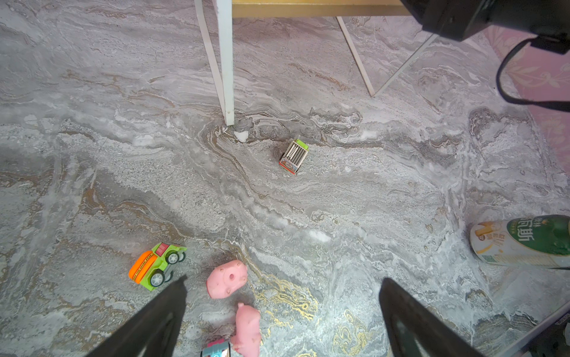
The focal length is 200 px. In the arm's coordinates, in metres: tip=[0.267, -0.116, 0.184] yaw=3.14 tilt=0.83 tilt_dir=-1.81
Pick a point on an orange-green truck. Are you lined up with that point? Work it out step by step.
Orange-green truck: at (158, 265)
Where the gripper would land if lowered straight down: (249, 264)
Offset right in the picture ≈ -0.097 m
Offset up in the picture ≈ 0.002 m
Picture right, in the arm's axes = (cos(yaw), sin(yaw)) = (cos(3.14), sin(3.14)) = (-1.000, 0.002)
Picture up, in the arm's axes = (-sin(yaw), cos(yaw)) = (-0.002, -1.000)
Move = offset right × picture right + offset up × picture up = -0.097 × (-1.000, 0.002) + 0.002 × (-0.002, -1.000) = (0.097, -0.002) m
Goal = tip + move = (0.267, -0.116) + (0.097, -0.002) = (0.364, -0.118) m
Distance to move = √(0.097² + (-0.002)²) = 0.097 m
Lined up (within 0.02 m)? 0.097 ≥ 0.02, so no
